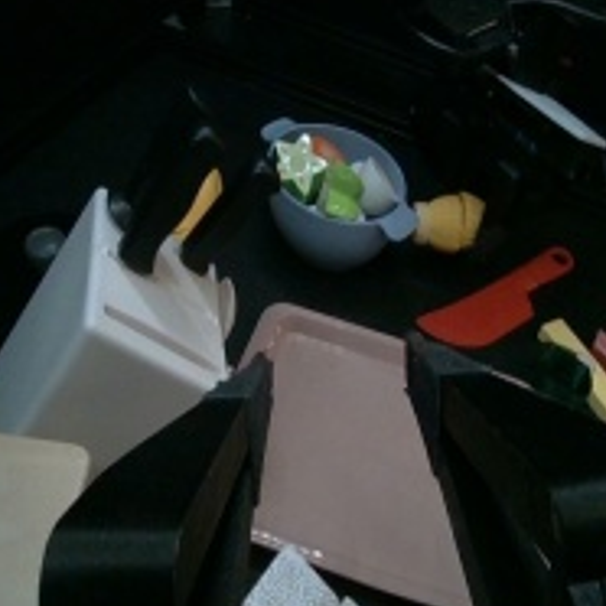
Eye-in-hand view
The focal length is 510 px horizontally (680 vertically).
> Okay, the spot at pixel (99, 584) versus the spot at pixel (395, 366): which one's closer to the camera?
the spot at pixel (99, 584)
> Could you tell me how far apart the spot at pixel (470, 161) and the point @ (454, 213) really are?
3.9 cm
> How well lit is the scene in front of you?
Dimly lit, with dark surroundings
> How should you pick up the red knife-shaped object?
Grip it by the handle
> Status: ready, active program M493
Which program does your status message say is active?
The active program is M493.
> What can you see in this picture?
Your dark gripper fingers are above a pale pink tray on a dark surface, with a blue-grey bowl of colourful items, a white block holding black-handled utensils, and a red knife-shaped object around it.
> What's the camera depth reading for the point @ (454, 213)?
45.6 cm
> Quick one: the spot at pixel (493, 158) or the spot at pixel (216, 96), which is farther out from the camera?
the spot at pixel (216, 96)
